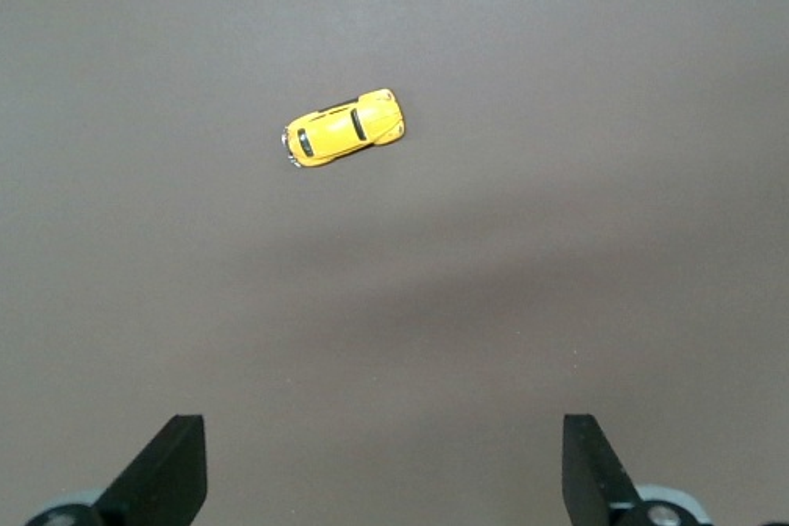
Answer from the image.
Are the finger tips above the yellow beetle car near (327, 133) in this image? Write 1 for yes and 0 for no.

0

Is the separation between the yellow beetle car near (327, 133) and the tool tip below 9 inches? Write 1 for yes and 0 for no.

0

